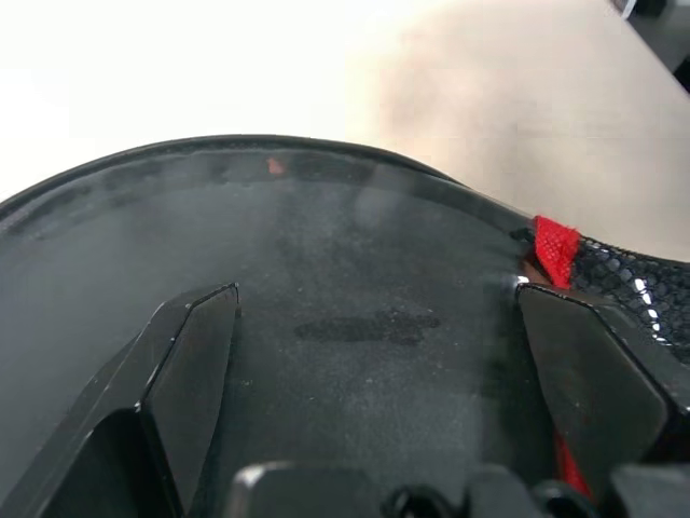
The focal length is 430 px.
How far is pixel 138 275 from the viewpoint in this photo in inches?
4.59

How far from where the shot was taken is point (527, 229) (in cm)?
12.2

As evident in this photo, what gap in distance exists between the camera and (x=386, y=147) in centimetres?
17.4

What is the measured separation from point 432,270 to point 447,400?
0.038 m

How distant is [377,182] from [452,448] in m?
0.084

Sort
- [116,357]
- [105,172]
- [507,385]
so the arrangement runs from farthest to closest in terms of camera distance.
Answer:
[105,172]
[507,385]
[116,357]

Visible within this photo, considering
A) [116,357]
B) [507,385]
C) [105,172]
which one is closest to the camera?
[116,357]

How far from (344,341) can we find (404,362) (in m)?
0.015

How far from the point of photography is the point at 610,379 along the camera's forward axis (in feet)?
0.226

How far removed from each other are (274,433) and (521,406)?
53mm

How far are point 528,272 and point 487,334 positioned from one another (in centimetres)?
2.3

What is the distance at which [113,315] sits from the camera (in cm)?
10.7

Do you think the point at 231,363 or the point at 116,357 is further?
the point at 231,363

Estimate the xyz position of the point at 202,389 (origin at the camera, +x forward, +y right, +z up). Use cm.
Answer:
(7.7, -2.6, -2.3)

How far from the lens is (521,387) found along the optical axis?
0.312 feet

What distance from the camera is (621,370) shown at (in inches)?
2.62

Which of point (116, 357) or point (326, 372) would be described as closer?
point (116, 357)

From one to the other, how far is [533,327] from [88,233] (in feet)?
0.404

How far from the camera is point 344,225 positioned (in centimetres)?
13.1

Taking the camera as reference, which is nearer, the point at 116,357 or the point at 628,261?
the point at 116,357

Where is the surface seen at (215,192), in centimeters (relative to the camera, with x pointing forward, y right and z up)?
(13.9, -4.3, 2.2)

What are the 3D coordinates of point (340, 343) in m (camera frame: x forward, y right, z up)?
(0.104, -0.002, -0.020)

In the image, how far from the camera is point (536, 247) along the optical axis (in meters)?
0.114
